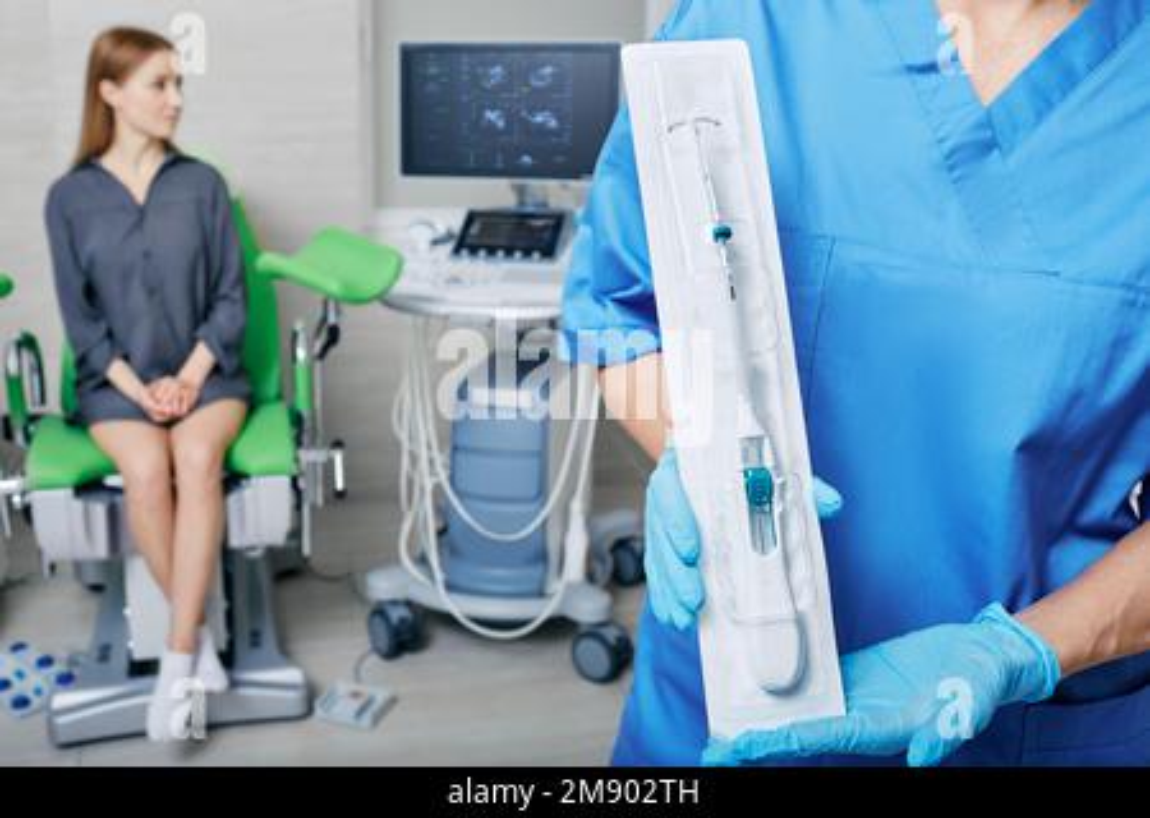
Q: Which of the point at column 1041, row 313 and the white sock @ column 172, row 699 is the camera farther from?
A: The white sock @ column 172, row 699.
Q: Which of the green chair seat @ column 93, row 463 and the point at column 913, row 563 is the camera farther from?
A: The green chair seat @ column 93, row 463.
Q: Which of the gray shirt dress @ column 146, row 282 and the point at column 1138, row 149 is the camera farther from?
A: The gray shirt dress @ column 146, row 282.
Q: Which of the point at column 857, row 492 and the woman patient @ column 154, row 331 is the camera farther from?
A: The woman patient @ column 154, row 331.
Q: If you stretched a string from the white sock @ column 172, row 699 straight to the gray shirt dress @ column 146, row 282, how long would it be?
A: Roughly 0.753 m.
